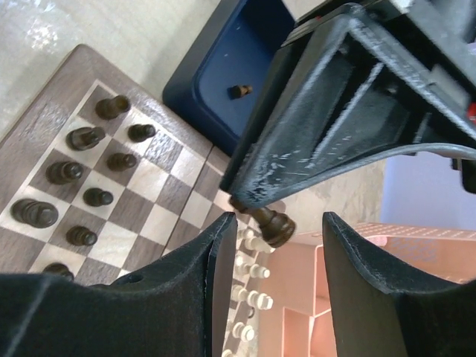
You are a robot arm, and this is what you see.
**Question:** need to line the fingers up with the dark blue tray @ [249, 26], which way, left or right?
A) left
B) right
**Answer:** A

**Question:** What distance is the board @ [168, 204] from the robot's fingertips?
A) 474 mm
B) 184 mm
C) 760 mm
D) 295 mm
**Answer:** B

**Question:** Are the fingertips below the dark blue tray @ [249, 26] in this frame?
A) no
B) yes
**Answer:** B

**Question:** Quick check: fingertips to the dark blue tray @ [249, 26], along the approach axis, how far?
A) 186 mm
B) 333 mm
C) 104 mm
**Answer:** B

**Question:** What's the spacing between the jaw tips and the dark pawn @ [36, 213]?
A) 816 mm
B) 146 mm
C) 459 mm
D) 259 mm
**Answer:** B

